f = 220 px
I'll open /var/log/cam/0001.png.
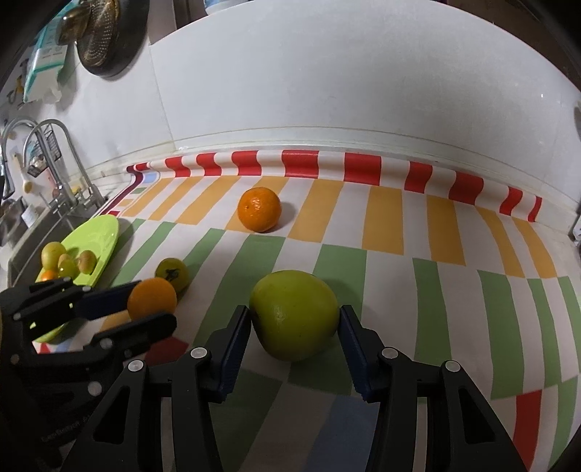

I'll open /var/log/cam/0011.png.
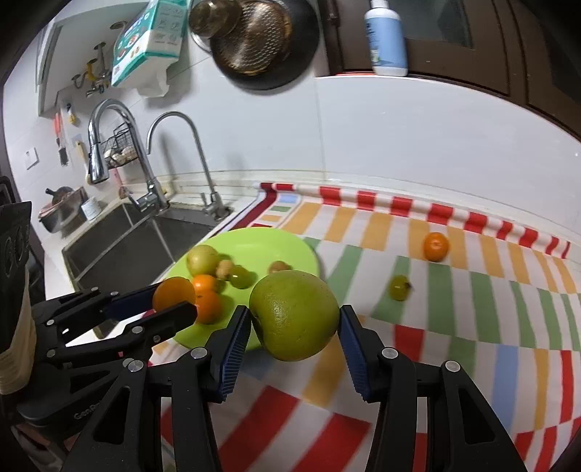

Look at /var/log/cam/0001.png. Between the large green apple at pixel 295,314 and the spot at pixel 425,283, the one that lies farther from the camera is the spot at pixel 425,283.
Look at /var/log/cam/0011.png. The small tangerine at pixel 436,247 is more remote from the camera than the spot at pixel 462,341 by 8cm.
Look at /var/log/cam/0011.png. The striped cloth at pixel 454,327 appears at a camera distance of 19cm.
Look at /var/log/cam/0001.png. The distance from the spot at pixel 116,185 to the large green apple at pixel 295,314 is 55cm.
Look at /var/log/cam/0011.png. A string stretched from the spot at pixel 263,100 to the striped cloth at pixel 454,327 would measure 48cm.
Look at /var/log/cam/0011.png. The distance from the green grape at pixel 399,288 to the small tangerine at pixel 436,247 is 9cm.
